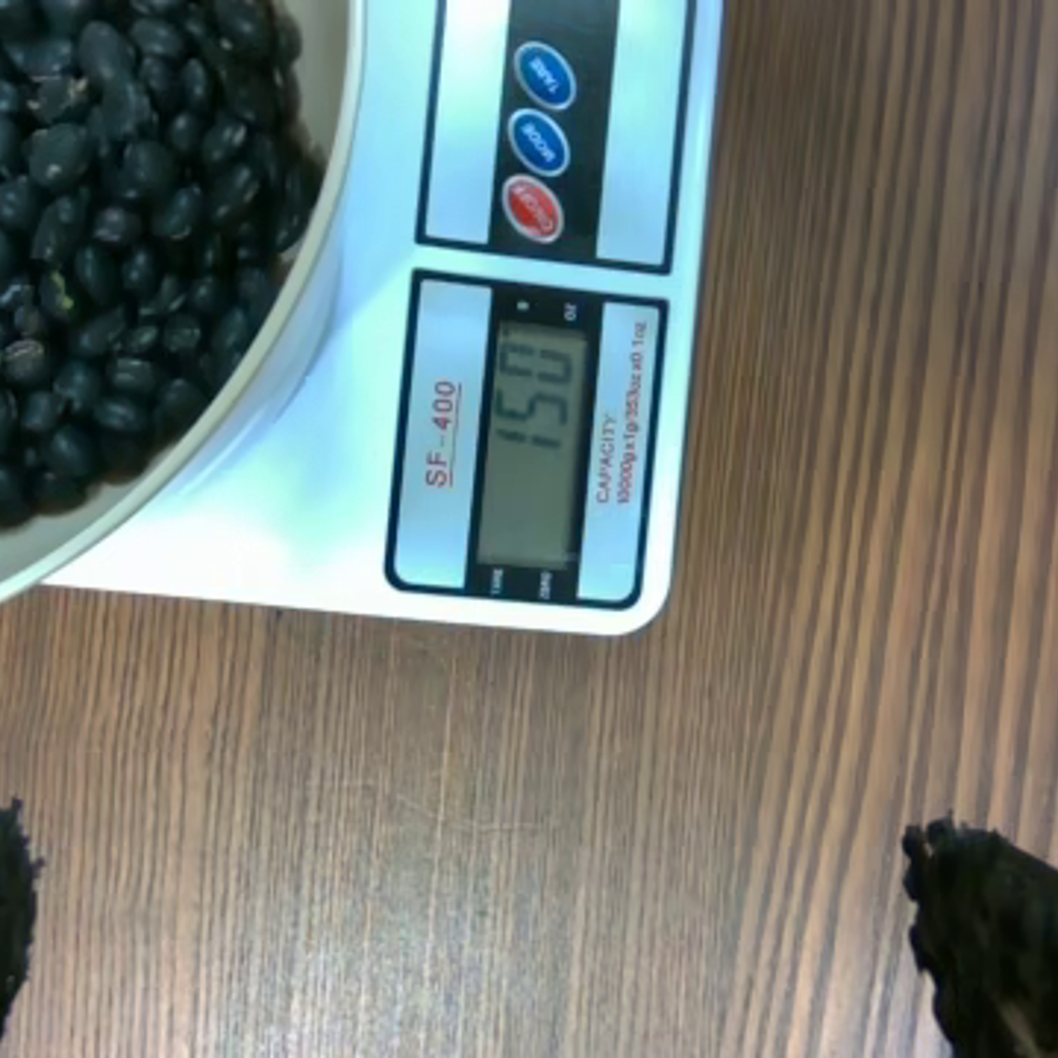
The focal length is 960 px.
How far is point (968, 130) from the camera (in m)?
0.22
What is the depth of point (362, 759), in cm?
22.3
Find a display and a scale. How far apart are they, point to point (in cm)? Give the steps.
Display: at (530, 480), depth ≈ 20.4 cm
Scale: at (451, 489), depth ≈ 20.2 cm
Gap in the image plane ≈ 1.7 cm
Depth gap = 20.4 - 20.2 = 0.2 cm
Straight-line distance = √(gap in the image plane² + depth gap²) = √(1.7² + 0.2²) = 1.7 cm
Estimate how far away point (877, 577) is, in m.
0.22
